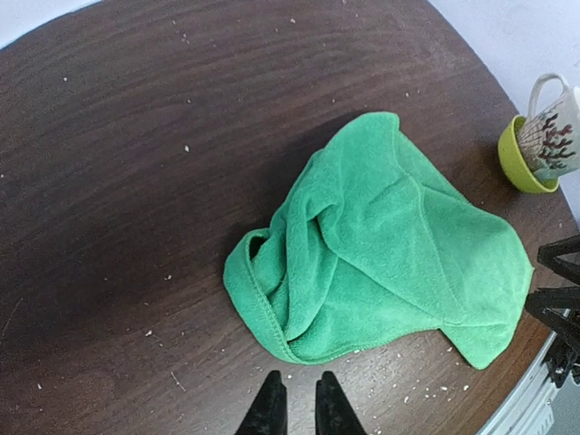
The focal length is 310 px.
Operator: The green towel at 375,254: still ahead of the fingertips after they advance 30 cm in the direction they face? Answer yes or no.
Robot: no
Operator: To get my fingers lined up with the green towel at 375,254, which way and how far do I move sideways? Tell me briefly.
Robot: About 6 cm right.
